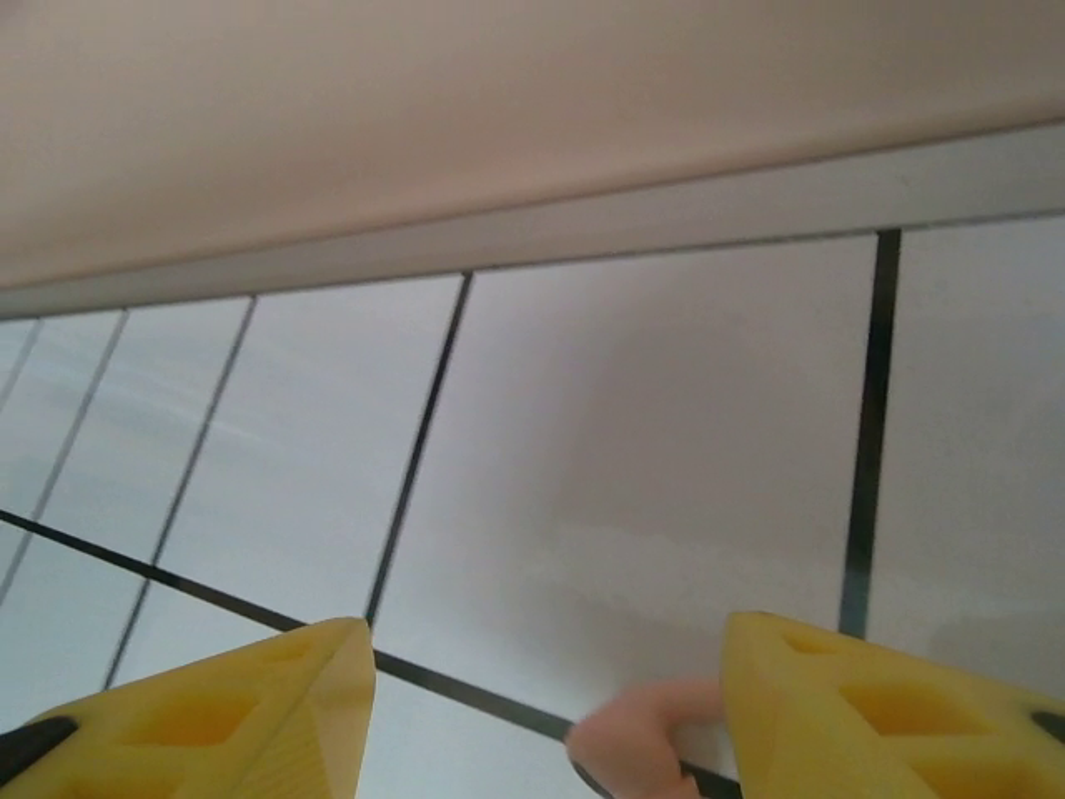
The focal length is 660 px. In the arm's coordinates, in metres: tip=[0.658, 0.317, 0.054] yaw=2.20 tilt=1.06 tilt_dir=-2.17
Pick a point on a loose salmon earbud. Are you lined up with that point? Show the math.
Loose salmon earbud: pixel (641, 736)
Where the gripper would land if it went straight down: (633, 671)
Offset right in the picture: about 0.004 m
Offset up in the picture: about -0.010 m
Picture right, in the arm's axes = (cos(yaw), sin(yaw)) = (cos(2.20), sin(2.20)) = (-0.589, 0.808)
Picture up, in the arm's axes = (-sin(yaw), cos(yaw)) = (-0.808, -0.589)
Move = offset right * picture right + offset up * picture up = 0.004 * (-0.589, 0.808) + (-0.010) * (-0.808, -0.589) = (0.006, 0.009) m
Goal = tip + move = (0.658, 0.317) + (0.006, 0.009) = (0.664, 0.326) m
Length of the move = sqrt(0.006^2 + 0.009^2) = 0.011 m
Lined up (within 0.02 m)? 0.011 < 0.02, so yes
